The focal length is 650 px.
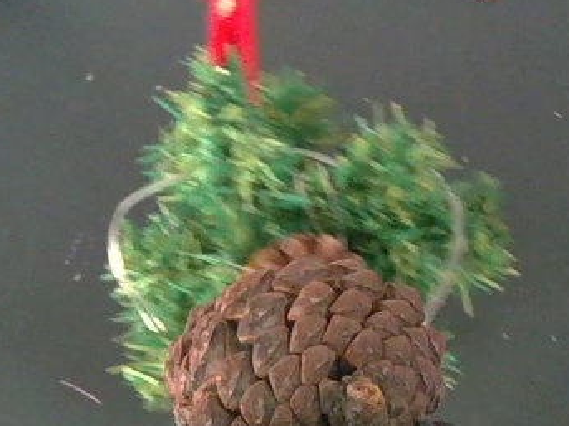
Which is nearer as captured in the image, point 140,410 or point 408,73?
point 140,410

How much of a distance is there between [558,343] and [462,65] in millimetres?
256

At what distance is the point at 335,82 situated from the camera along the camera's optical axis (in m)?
0.59

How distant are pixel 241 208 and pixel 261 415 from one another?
0.472ft

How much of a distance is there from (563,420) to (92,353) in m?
0.36

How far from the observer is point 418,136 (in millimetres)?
244

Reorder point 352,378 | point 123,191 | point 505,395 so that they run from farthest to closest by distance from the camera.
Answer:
point 123,191 > point 505,395 > point 352,378

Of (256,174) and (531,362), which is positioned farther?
(531,362)

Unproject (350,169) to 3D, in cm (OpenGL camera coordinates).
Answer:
(2.4, 1.5, -23.6)

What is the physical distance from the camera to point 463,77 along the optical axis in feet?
1.84

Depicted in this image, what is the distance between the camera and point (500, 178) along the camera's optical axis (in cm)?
50.8

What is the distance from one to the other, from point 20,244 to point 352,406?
1.878ft

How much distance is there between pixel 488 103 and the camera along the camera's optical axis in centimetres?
54.2

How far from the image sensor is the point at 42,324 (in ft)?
1.82

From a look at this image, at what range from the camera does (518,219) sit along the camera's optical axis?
0.49m

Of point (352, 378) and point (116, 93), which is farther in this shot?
point (116, 93)

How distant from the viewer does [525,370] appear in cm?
43.5

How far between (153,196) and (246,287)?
0.50 metres

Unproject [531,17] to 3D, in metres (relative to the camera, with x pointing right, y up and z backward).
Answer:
(0.218, 0.172, -0.571)

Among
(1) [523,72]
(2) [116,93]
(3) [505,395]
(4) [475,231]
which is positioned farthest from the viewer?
(2) [116,93]

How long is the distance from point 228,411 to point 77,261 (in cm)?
51.6

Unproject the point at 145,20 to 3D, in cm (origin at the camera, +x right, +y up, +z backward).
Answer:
(-14.9, 20.5, -70.1)

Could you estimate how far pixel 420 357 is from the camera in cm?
9.9
